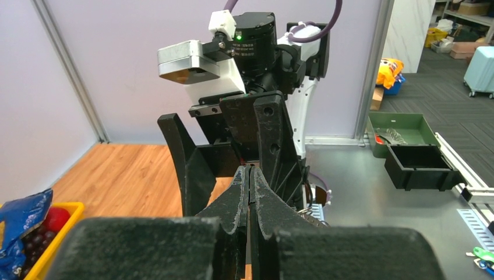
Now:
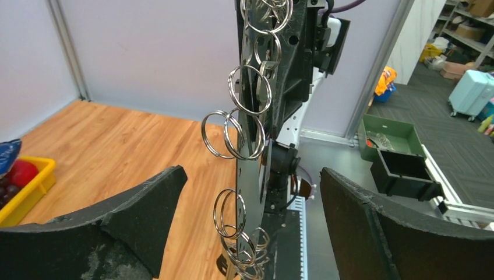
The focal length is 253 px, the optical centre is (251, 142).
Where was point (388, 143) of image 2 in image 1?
[400, 137]
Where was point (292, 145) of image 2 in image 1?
[298, 157]
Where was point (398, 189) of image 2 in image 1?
[415, 182]
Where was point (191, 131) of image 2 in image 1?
hidden
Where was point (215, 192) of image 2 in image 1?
hidden
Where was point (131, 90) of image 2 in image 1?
[144, 126]
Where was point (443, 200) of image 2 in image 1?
[466, 186]
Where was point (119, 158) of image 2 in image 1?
[140, 192]
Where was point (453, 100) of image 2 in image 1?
[469, 80]
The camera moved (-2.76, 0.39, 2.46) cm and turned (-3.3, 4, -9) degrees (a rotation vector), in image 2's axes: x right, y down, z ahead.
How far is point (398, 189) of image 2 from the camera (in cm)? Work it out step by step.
In image 1: (415, 182)
Lens distortion: small
Without the rotation = (415, 182) rotated by (3.3, -4, 9) degrees = (383, 188)
Shift in x = 383 - 398 = -15 px
Pixels from centre = 383 - 251 = 132 px
Depth = (focal length * move right - pixels from centre * move ahead) / shift = (253 * (-2.76) - 132 * 2.46) / (-15) = (-698.28 - 324.72) / (-15) = -1023 / (-15) = 68.2 cm
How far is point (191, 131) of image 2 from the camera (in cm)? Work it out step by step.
In image 1: hidden, so can't triangulate
Estimated depth ~ 84.8 cm
